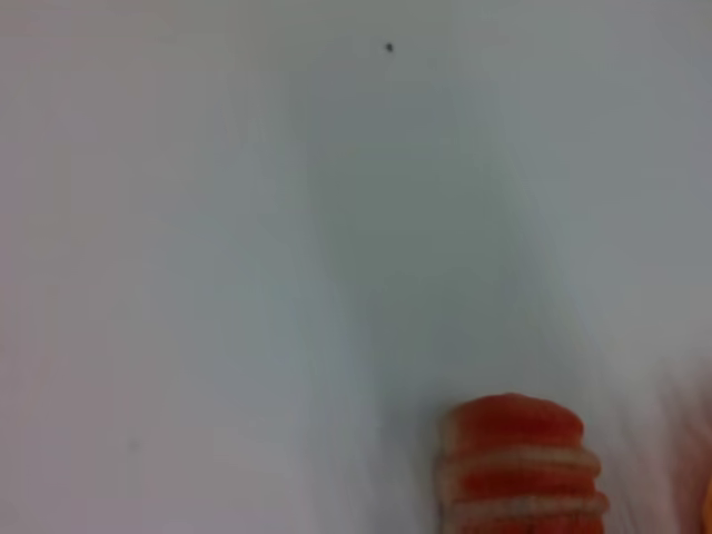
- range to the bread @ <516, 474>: 227 mm
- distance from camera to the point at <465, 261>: 314 mm
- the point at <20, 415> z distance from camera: 227 mm
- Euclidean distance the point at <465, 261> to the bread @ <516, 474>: 113 mm
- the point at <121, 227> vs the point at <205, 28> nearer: the point at <121, 227>
